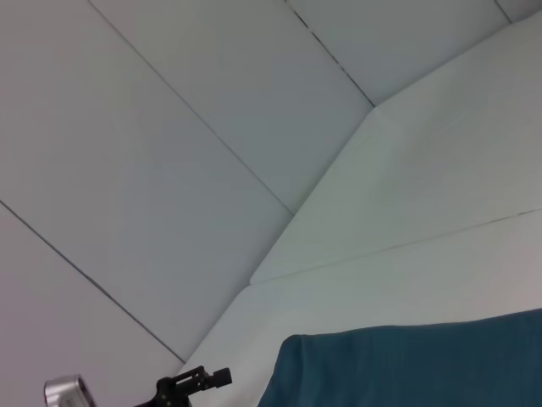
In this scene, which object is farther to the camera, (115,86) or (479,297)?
(115,86)

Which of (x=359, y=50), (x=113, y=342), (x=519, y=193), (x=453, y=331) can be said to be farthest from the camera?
(x=359, y=50)

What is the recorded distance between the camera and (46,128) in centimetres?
89.9

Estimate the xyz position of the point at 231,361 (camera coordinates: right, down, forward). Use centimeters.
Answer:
(-6.6, 23.2, 76.6)

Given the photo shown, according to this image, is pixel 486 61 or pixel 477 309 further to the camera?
pixel 486 61

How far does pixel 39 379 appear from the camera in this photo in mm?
804

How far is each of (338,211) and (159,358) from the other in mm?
405

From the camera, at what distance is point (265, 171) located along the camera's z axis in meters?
1.11

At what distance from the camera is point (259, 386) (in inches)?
25.12

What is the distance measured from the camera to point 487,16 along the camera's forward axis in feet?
3.25

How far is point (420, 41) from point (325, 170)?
341 mm

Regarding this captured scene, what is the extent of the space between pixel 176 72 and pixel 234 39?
17.1 centimetres

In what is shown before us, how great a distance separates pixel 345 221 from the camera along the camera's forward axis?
846 millimetres

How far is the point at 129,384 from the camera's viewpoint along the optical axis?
868 mm

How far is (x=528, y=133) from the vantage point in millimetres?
614

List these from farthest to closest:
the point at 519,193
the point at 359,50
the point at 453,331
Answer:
1. the point at 359,50
2. the point at 519,193
3. the point at 453,331

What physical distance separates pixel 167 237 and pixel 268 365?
15.20 inches

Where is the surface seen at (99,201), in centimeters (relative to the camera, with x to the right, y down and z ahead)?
(-31.3, -0.7, 91.6)

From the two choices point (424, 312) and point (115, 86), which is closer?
point (424, 312)

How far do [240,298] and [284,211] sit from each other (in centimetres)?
23.6

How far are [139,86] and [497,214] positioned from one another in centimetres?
72.4

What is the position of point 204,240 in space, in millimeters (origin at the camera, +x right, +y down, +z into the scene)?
(-139, 68, 997)

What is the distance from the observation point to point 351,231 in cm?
79.5
